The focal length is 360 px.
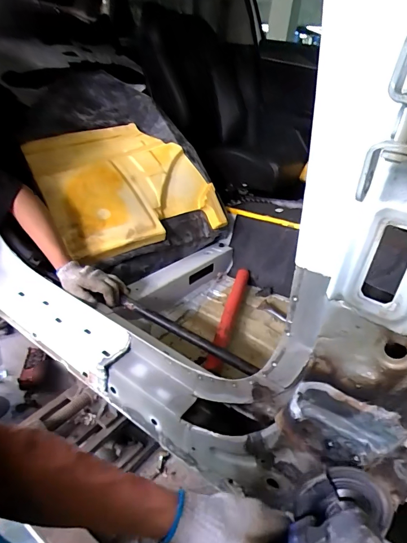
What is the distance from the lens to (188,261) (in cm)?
120.1

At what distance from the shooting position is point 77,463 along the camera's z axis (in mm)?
393

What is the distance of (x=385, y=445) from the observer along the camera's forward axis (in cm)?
38.7

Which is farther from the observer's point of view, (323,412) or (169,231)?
(169,231)

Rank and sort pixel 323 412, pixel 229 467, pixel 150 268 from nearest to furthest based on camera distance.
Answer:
1. pixel 323 412
2. pixel 229 467
3. pixel 150 268

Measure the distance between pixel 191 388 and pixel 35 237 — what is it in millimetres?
567

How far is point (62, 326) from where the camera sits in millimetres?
834

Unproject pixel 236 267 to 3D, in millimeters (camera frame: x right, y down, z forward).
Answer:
(120, -15, 1322)

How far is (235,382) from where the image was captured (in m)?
0.591

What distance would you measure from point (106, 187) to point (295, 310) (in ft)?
2.727

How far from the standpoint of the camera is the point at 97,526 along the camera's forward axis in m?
0.376

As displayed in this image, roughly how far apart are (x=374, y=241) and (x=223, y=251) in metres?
0.978

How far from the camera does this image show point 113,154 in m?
1.269

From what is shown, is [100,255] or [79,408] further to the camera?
[100,255]

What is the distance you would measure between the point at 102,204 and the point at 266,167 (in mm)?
681

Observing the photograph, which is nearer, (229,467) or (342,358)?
(342,358)

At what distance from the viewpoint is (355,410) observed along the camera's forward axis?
15.56 inches

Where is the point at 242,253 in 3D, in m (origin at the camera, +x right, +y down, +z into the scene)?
(0.140, -0.064, 1.311)

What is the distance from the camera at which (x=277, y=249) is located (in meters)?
1.218

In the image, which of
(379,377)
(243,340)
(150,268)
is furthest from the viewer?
(150,268)

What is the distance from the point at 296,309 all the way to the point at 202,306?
0.654 meters

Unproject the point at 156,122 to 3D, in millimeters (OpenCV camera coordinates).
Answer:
(-176, -557, 1354)

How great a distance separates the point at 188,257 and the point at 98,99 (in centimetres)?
83.0
